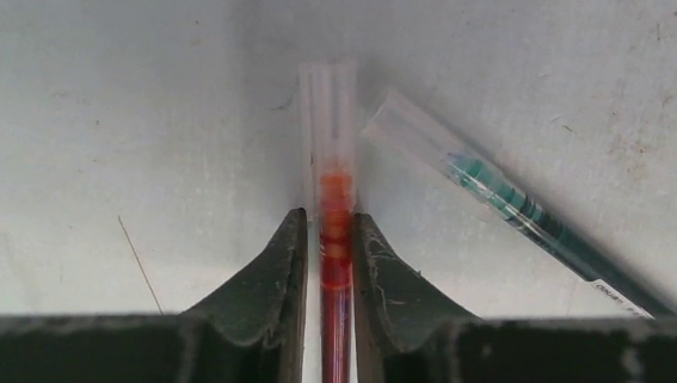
What depth does the camera see the point at 510,227 at?
0.154 m
How far from the camera would you say the bench at 72,57 is?
0.134 m
the green pen at 512,205 or the point at 131,22 nearer to camera
the point at 131,22
